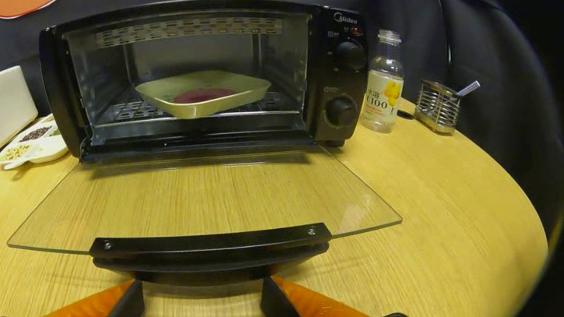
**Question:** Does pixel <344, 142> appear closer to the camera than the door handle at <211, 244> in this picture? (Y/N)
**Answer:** N

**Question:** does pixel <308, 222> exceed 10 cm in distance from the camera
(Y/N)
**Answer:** Y

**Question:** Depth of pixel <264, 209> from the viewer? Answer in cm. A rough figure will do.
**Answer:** about 21 cm

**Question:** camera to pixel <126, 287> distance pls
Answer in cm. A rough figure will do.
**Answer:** about 10 cm

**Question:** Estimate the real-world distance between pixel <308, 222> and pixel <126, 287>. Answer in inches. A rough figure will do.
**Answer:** about 6 in

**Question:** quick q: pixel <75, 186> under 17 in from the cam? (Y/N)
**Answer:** Y

